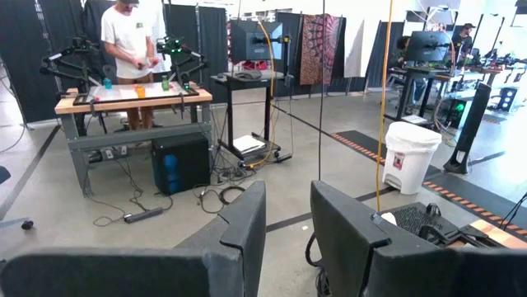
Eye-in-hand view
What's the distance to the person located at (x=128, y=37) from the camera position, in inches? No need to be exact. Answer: ~97 inches
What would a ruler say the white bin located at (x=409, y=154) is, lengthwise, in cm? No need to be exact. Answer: ~62 centimetres
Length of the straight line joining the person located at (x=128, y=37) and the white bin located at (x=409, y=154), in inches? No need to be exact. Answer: ~110 inches
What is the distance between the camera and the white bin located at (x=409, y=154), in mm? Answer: ~2394 millimetres
